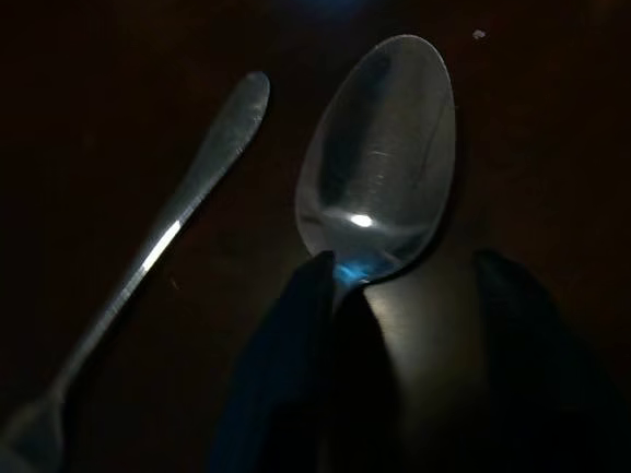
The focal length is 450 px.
Query: To grasp the spoon, what opening width is needed in cm? Tell me briefly.
Result: roughly 4 centimetres
